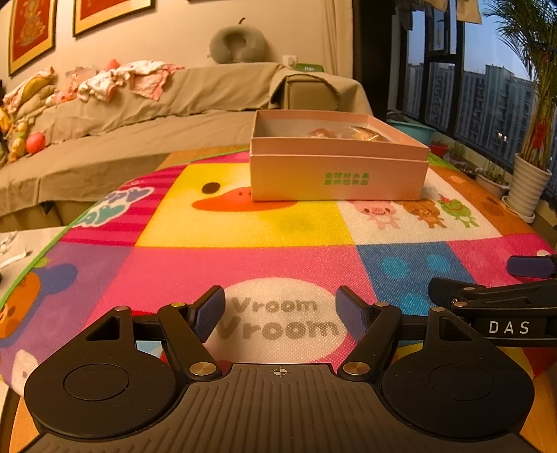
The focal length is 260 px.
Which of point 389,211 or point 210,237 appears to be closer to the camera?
point 210,237

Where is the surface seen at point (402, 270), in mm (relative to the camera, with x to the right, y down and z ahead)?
(95, 31, 183)

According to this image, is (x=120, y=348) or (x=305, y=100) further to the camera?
(x=305, y=100)

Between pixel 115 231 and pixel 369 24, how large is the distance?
1.287 meters

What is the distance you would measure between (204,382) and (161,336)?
0.041m

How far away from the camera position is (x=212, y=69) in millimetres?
1172

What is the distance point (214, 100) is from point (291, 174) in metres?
1.221

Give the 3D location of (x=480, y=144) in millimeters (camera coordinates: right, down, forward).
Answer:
(2007, -846, 1910)

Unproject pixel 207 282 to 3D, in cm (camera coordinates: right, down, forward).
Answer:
(-5.0, 3.7, 17.5)

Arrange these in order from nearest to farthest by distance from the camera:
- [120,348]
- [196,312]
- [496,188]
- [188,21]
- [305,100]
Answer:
1. [120,348]
2. [196,312]
3. [305,100]
4. [188,21]
5. [496,188]

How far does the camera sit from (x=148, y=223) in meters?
0.236

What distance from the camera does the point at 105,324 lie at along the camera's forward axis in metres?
0.074

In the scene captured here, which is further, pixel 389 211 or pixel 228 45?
pixel 228 45

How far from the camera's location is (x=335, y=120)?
0.400 m

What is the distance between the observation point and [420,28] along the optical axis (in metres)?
2.241

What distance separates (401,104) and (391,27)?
287.2cm

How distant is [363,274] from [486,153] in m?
2.643

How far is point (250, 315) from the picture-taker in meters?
0.152

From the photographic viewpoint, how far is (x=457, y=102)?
7.052ft

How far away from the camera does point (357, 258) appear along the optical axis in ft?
0.644

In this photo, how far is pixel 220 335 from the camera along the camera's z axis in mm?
139

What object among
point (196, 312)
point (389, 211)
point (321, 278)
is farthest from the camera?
point (389, 211)
